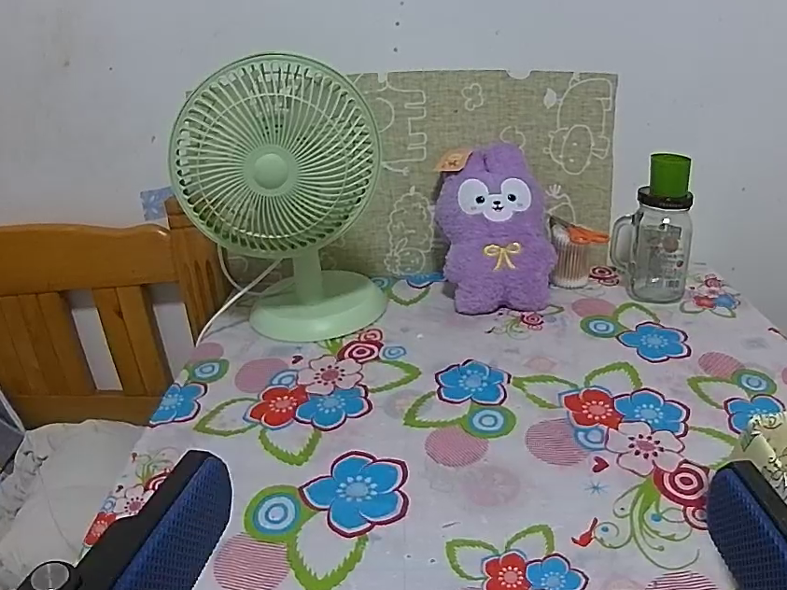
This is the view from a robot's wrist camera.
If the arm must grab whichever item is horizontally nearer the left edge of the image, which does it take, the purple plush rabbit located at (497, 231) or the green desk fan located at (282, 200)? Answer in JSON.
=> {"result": "the green desk fan"}
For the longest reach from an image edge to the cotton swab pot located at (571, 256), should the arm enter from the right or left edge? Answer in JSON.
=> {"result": "left"}
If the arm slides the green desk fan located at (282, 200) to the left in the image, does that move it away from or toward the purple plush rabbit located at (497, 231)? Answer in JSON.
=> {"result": "away from"}
